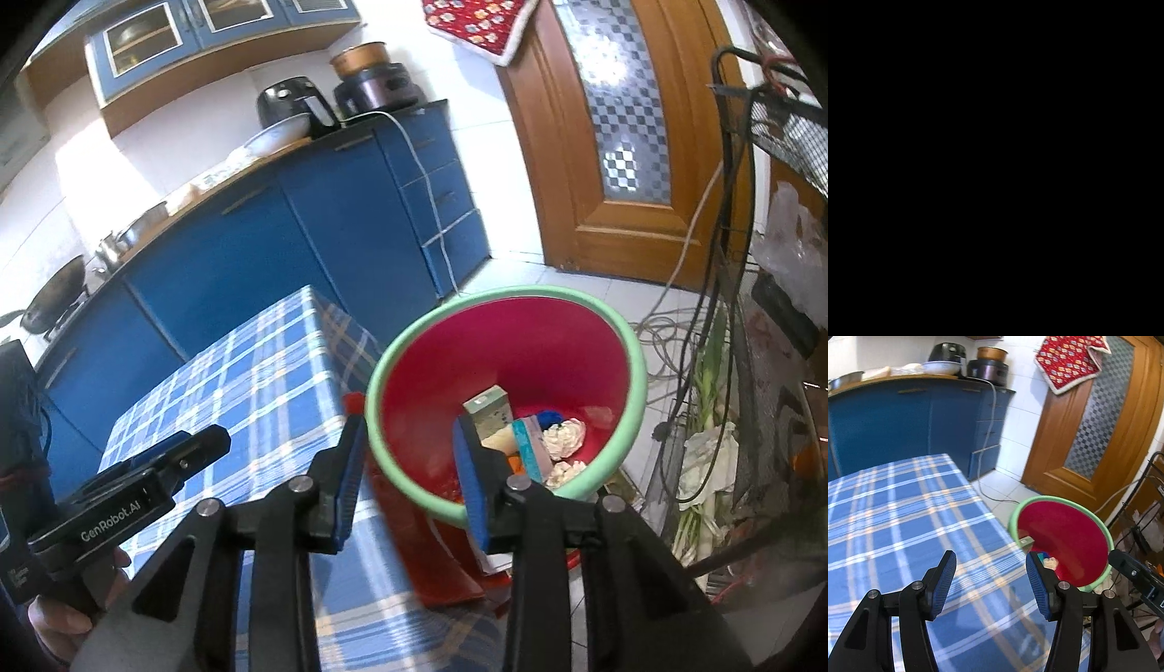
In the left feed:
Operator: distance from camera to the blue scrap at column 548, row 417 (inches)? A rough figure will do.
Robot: 17
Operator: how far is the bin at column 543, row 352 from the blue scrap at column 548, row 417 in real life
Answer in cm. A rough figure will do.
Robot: 12
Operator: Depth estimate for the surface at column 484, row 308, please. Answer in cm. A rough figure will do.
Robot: 35
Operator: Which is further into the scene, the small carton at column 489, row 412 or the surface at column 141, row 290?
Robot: surface at column 141, row 290
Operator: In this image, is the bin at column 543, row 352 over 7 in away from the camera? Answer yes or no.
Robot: yes
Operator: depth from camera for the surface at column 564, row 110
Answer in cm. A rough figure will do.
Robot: 73
